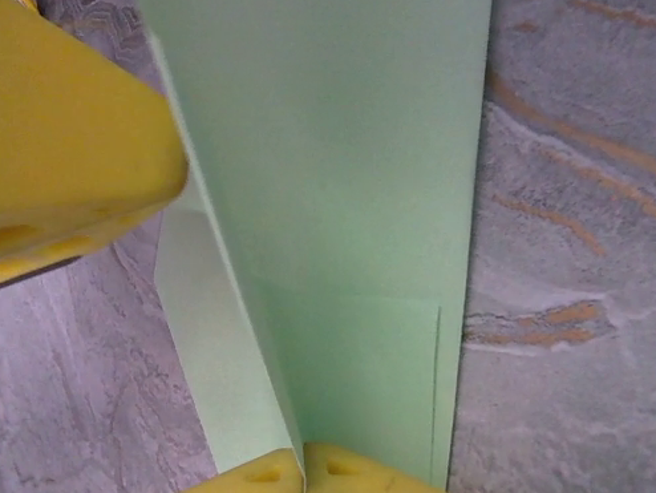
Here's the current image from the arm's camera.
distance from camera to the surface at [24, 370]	21.4cm
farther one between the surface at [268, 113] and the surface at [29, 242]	The surface at [268, 113]
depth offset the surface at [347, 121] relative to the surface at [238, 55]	-3.0cm
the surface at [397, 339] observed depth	9.0cm
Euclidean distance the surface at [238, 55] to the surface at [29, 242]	7.3cm
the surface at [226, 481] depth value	7.4cm
